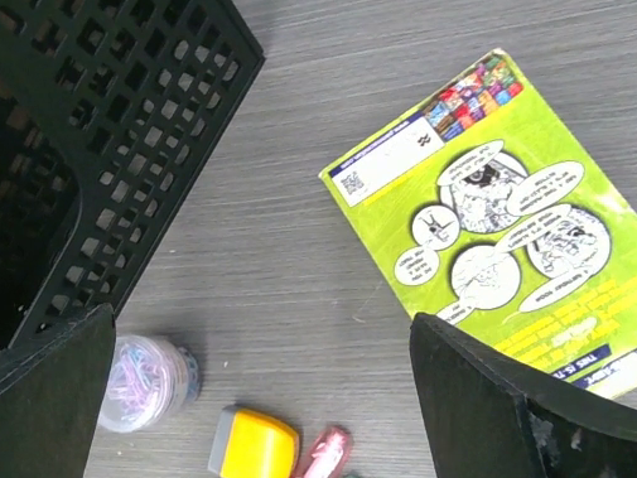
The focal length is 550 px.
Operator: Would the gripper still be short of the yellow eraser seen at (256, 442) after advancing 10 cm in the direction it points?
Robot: no
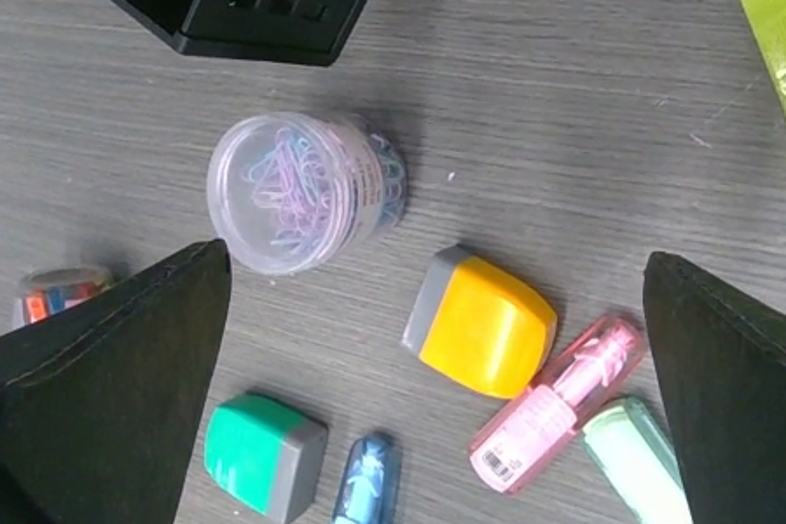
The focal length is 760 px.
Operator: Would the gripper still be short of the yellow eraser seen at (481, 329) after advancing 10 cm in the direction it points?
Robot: no
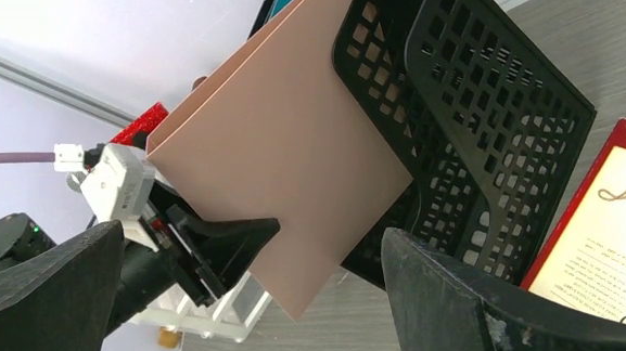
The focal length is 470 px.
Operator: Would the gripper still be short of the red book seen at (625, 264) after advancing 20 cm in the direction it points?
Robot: no
